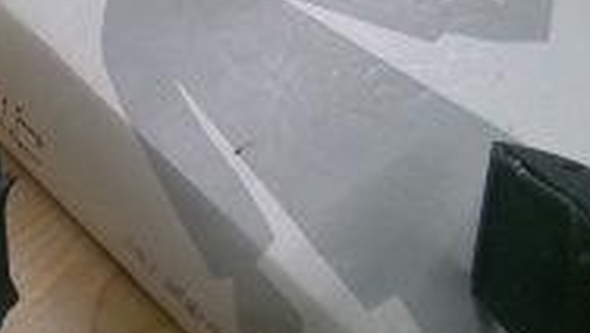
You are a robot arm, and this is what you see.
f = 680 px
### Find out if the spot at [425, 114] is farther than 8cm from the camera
Yes

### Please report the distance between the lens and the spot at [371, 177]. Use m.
Maybe 0.108m.

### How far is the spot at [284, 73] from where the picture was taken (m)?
Looks like 0.115m.

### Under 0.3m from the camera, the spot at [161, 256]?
Yes

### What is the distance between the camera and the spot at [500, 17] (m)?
About 0.141m from the camera.

